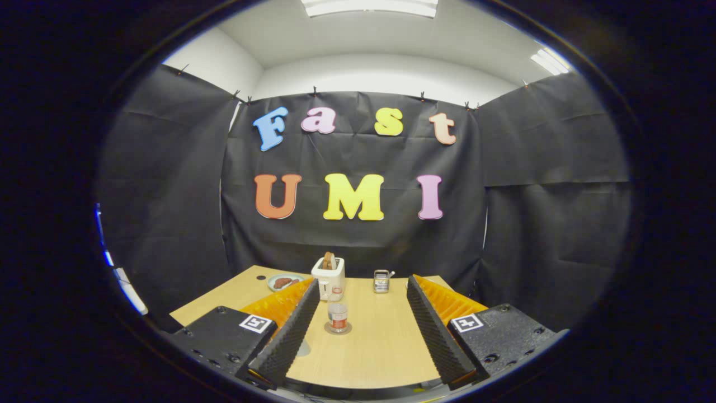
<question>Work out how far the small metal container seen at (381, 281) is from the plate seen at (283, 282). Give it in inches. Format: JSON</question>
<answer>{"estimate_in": 18.5}</answer>
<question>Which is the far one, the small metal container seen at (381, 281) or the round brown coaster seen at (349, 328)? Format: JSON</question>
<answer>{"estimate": "small metal container"}</answer>
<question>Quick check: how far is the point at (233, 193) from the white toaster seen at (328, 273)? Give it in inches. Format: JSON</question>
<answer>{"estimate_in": 34.7}</answer>
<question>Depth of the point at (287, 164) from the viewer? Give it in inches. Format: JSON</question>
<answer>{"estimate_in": 41.2}</answer>
